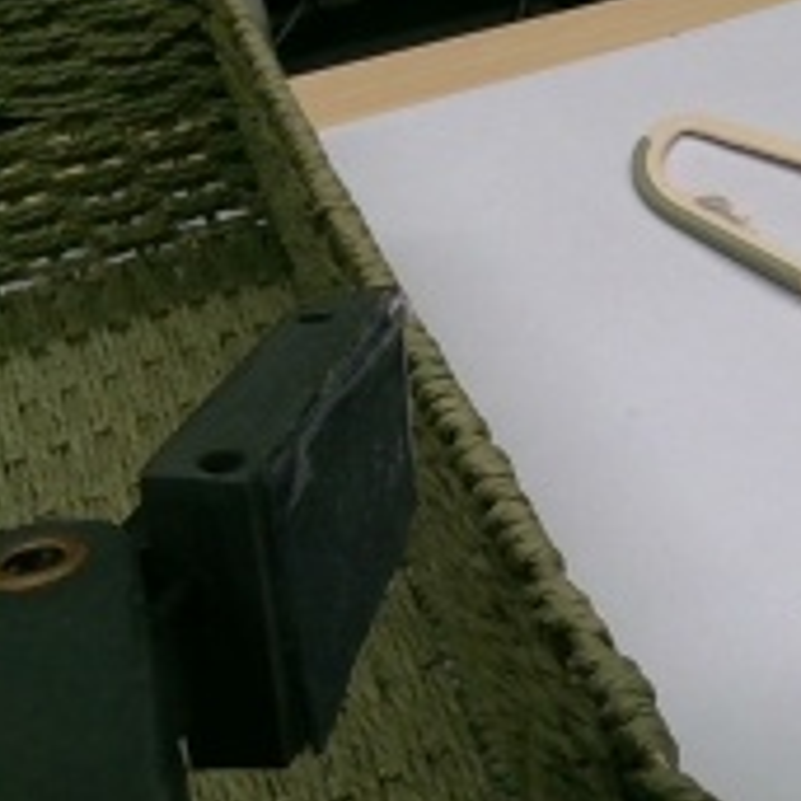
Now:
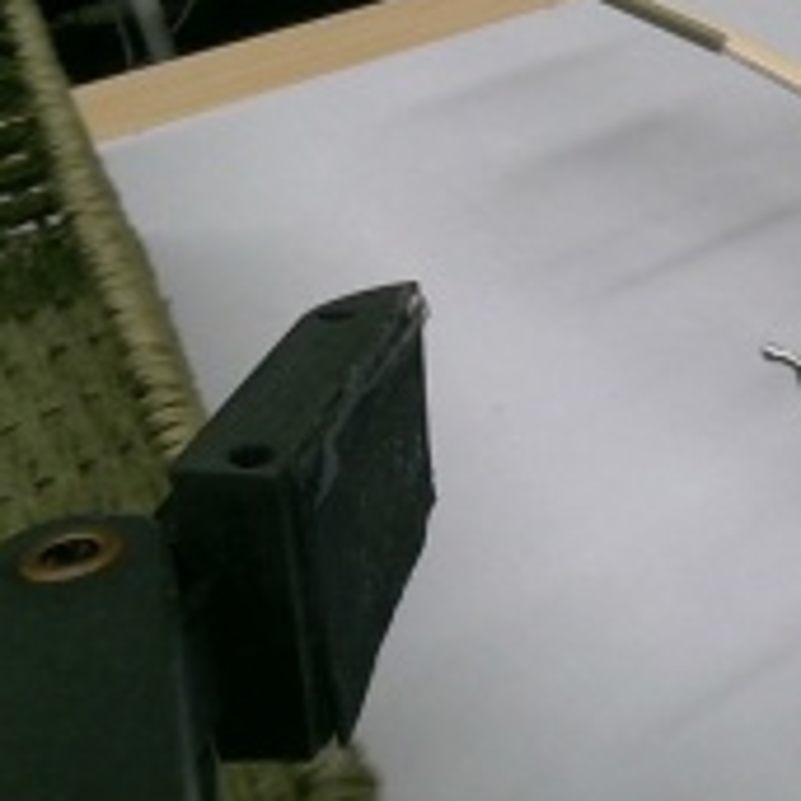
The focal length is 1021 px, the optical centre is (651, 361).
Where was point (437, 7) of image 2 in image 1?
[562, 32]
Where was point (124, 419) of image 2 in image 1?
hidden
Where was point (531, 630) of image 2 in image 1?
[666, 617]
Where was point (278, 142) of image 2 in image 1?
[420, 154]
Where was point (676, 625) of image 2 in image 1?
out of view
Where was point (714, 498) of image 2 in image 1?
out of view
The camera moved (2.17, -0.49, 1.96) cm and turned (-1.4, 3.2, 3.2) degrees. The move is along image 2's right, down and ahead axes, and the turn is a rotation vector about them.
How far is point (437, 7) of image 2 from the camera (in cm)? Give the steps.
In image 1: (562, 32)
Lens distortion: small
Corrected for the turn = (562, 32) rotated by (1.4, -3.2, -3.2) degrees = (484, 9)
Disparity in x = 484 - 437 = 47 px
Pixels from centre = 484 - 651 = -167 px
Depth = (focal length * move right - pixels from centre * move ahead) / disparity = (1021 * 2.17 - (-167) * 1.96) / 47 = (2215.57 - (-327.32)) / 47 = 2542.89 / 47 = 54.1 cm
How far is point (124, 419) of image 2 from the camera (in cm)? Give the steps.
In image 1: hidden, so can't triangulate
Depth by eye ≈ 29.5 cm
